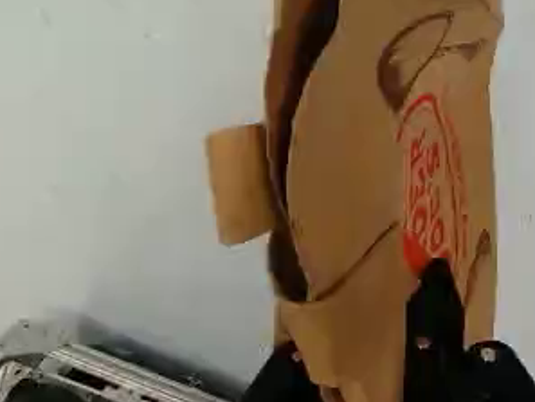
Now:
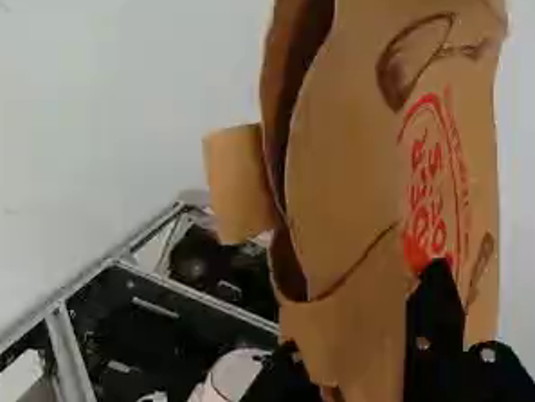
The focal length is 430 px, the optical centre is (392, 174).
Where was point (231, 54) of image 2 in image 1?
[83, 129]
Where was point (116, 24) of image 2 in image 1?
out of view
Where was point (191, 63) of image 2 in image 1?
[28, 141]
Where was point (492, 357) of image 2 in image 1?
on the gripper
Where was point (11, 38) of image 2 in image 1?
out of view
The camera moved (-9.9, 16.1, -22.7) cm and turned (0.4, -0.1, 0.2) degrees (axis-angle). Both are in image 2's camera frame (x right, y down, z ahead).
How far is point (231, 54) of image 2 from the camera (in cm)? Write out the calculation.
Same point in image 1: (83, 129)
Lens distortion: small
With the camera's turn undone = (83, 129) rotated by (-0.4, 0.1, -0.2) degrees = (84, 133)
Disparity in x = 84 - 231 = -147 px
Pixels from centre = 84 - 392 = -308 px
Depth = (focal length * move right - pixels from centre * move ahead) / disparity = (430 * (-9.9) - (-308) * (-22.7)) / (-147) = (-4257 - 6991.6) / (-147) = -11248.6 / (-147) = 76.5 cm
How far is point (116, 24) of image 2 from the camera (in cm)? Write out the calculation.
Same point in image 1: out of view, so can't triangulate
Depth by eye: about 73.4 cm
